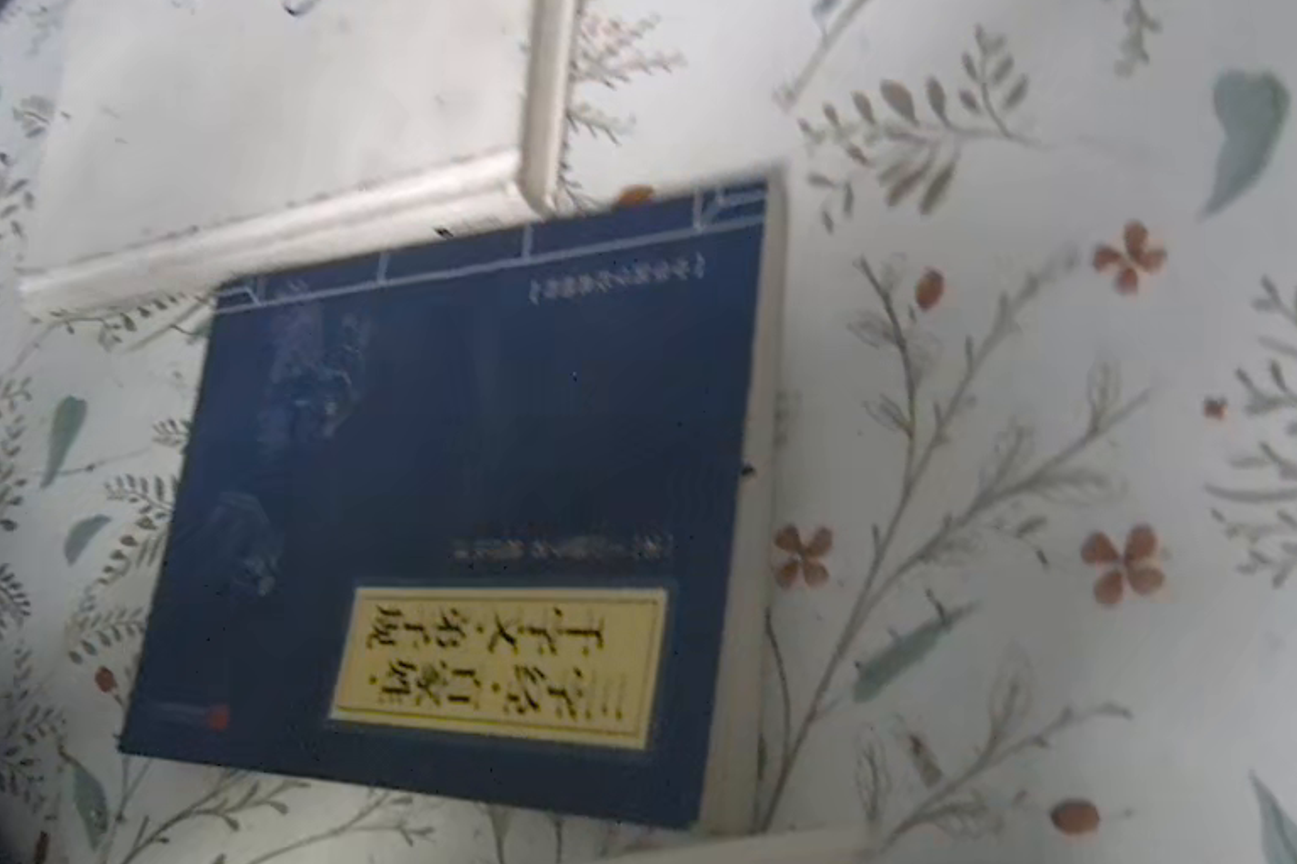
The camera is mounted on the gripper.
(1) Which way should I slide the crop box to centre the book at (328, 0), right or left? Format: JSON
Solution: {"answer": "left"}
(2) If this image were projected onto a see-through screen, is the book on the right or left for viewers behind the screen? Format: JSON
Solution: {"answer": "right"}
